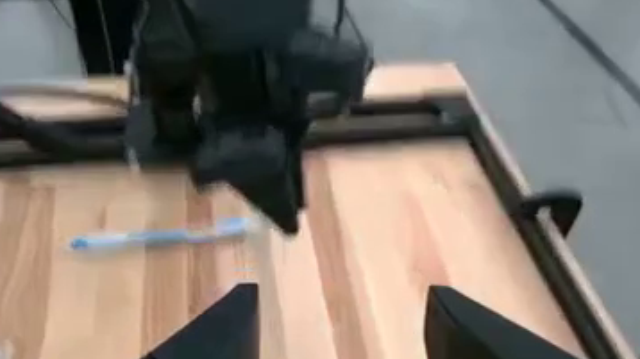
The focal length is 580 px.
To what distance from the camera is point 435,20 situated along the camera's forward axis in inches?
114.80

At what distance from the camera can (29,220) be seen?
1.988 ft

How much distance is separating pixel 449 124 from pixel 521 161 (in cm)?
148.1

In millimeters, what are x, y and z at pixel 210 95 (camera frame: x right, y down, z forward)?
(-72, -55, 379)

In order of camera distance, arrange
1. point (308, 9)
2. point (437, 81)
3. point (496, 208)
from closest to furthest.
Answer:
point (308, 9) < point (496, 208) < point (437, 81)

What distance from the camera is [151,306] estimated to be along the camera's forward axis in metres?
0.538

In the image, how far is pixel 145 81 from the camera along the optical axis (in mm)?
633

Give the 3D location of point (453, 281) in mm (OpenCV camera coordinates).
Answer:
(134, 103, 589)

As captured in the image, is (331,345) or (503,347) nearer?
(503,347)

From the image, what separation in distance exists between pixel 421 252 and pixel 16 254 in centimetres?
41.7

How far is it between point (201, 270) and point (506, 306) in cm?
30.4

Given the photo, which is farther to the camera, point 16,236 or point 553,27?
point 553,27

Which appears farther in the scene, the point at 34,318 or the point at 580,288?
the point at 580,288

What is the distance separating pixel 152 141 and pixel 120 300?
21.3 centimetres

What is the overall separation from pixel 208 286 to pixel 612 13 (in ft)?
10.346

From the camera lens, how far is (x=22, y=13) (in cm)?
259.4

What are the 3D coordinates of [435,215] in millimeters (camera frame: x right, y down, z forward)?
(128, 41, 656)

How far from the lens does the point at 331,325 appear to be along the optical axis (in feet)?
1.769

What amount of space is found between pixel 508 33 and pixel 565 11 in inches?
17.48

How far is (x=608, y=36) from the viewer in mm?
2915

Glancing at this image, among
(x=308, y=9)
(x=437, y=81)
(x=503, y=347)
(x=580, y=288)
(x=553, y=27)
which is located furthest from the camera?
(x=553, y=27)

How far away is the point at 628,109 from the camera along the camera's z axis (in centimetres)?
244.9

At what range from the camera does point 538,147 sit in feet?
7.249
